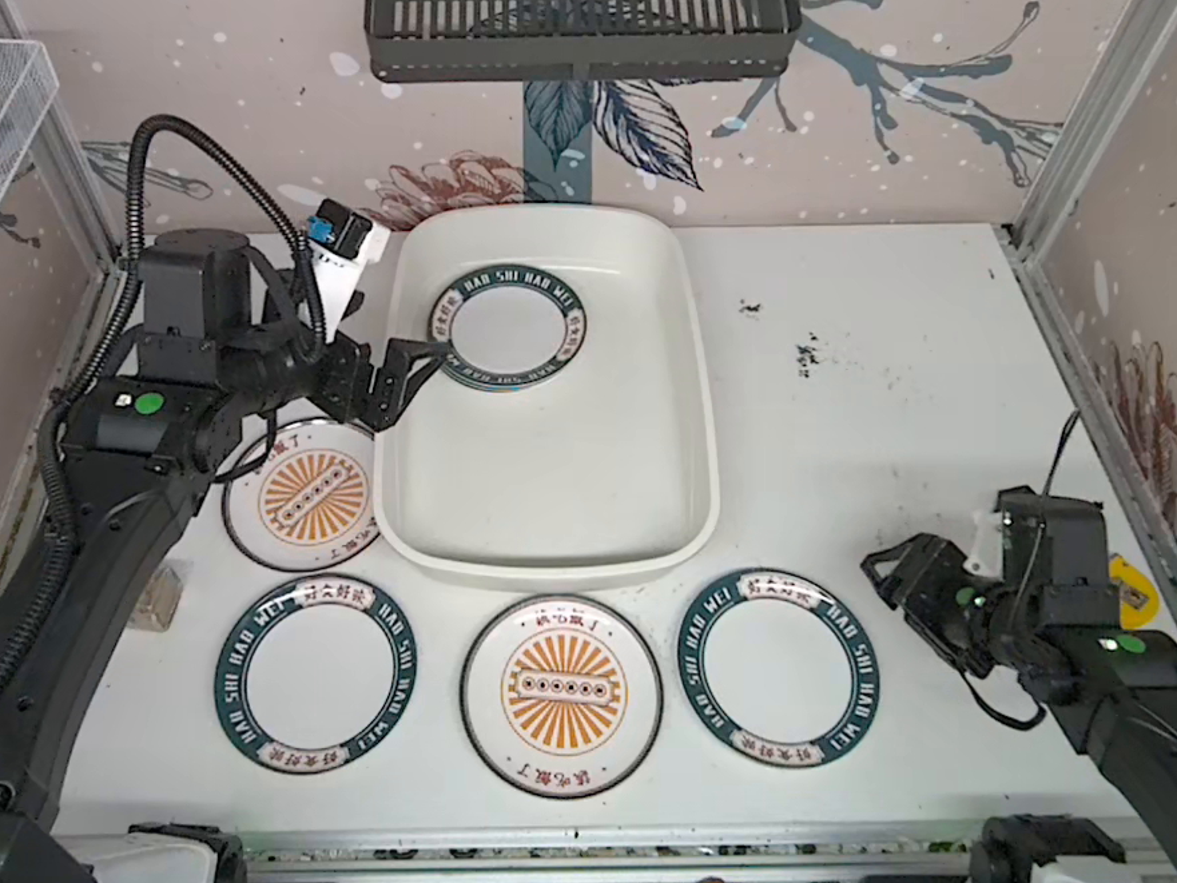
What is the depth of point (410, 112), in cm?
114.8
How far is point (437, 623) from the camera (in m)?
0.906
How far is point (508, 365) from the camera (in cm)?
108.5
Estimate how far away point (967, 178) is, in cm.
120.7
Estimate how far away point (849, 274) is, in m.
1.201
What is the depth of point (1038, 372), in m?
1.115
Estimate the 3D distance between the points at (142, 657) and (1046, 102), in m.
1.132
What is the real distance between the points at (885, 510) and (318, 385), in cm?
61.8
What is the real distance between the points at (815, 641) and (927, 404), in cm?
33.2
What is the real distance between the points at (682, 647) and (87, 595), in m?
0.571
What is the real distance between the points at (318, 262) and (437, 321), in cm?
46.4
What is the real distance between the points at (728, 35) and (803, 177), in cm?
32.4
